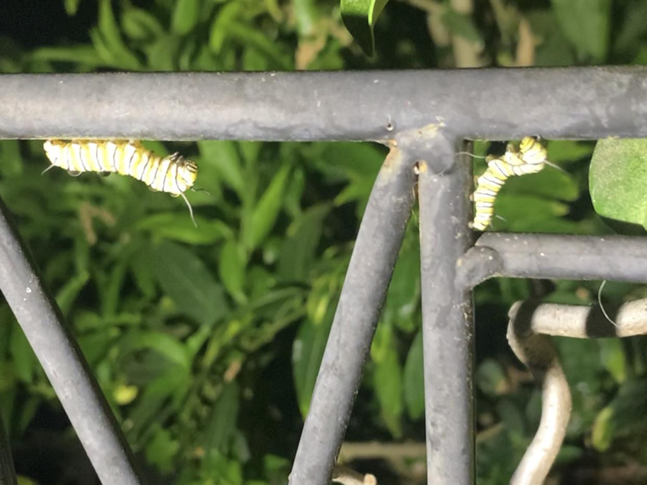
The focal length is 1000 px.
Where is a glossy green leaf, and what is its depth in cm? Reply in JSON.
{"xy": [414, 379], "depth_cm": 43.2}
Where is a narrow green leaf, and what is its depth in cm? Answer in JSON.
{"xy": [389, 383], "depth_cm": 44.0}
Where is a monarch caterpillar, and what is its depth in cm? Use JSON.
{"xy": [125, 163], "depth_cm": 24.4}
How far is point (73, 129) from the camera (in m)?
0.232
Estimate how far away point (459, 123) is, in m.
0.221
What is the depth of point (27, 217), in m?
0.518
